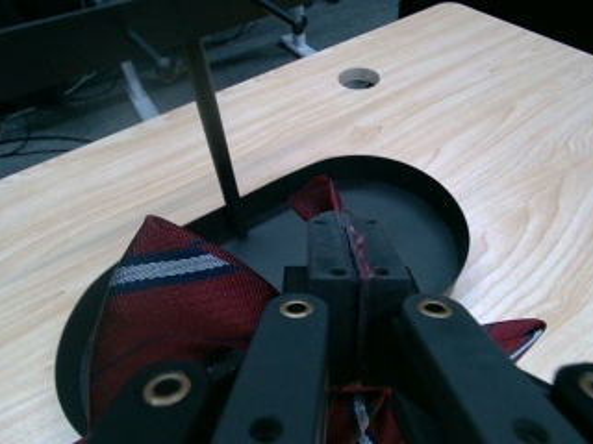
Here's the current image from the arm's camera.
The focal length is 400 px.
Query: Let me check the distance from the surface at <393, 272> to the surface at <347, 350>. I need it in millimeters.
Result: 19 millimeters
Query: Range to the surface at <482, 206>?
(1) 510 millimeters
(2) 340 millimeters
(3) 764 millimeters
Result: (2) 340 millimeters
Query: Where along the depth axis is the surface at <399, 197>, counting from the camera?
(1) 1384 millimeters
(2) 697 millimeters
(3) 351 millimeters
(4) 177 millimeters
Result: (3) 351 millimeters
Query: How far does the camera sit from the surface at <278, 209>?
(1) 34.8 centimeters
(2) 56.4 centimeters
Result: (1) 34.8 centimeters
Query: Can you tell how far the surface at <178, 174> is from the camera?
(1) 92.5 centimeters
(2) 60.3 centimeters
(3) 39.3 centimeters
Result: (3) 39.3 centimeters
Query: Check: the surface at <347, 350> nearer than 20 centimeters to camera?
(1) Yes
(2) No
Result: (1) Yes
